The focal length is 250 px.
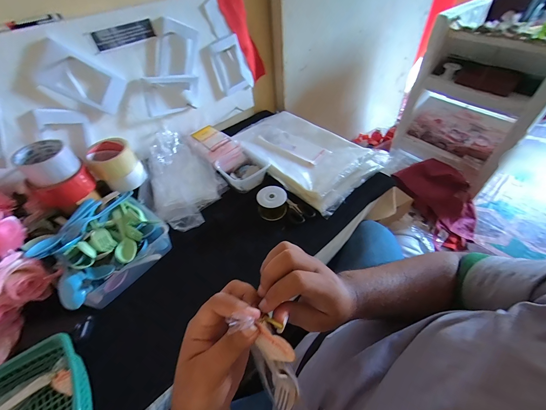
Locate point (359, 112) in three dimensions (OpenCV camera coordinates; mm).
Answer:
(681, -724, 1978)

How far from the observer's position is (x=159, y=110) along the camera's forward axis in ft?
2.128

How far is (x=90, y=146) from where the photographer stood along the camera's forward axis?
59.1 centimetres

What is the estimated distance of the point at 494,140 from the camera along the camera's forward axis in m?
1.242

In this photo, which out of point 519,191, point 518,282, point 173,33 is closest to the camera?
point 518,282

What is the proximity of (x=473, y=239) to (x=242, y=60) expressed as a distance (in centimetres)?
124.6

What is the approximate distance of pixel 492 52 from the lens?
98.5cm

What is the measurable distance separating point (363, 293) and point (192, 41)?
2.274ft

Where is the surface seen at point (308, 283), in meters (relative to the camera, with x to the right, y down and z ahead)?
(0.032, 0.072, 0.230)

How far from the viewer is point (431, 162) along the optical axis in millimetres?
1254

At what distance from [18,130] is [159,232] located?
0.338 m

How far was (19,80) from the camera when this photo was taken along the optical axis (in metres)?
0.470

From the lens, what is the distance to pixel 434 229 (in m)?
1.133

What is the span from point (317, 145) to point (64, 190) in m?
0.612

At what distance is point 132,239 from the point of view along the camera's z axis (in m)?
0.497

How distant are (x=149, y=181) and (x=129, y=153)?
82mm

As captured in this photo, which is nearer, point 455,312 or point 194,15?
point 455,312

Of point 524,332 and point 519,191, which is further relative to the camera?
point 519,191

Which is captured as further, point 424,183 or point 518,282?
point 424,183

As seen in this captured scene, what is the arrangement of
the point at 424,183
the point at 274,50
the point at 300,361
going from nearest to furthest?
the point at 300,361, the point at 274,50, the point at 424,183

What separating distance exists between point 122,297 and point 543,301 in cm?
59.6

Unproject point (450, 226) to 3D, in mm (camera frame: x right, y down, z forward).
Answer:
(827, 102, 1174)

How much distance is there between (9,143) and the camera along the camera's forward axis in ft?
1.613
